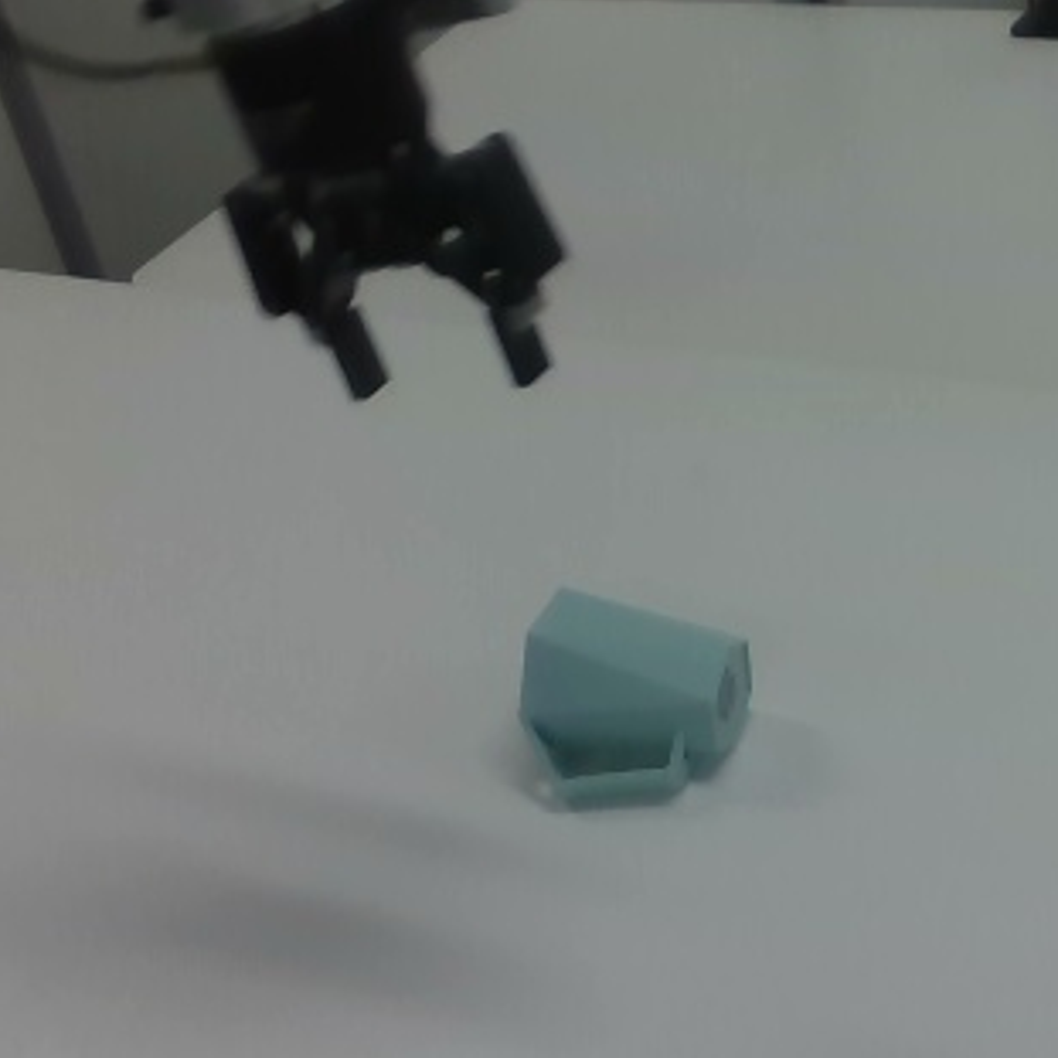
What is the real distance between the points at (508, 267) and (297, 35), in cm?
12.7
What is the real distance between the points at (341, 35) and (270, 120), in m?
0.04
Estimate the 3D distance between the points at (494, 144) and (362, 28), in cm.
6.7
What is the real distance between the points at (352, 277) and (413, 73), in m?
0.11
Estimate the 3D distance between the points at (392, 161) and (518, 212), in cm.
5.4
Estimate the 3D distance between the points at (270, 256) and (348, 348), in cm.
5.1
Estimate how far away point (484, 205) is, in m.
0.81
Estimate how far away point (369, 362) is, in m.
0.91
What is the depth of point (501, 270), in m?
0.82
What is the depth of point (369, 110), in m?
0.80
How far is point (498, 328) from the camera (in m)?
0.84
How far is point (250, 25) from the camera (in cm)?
77.6
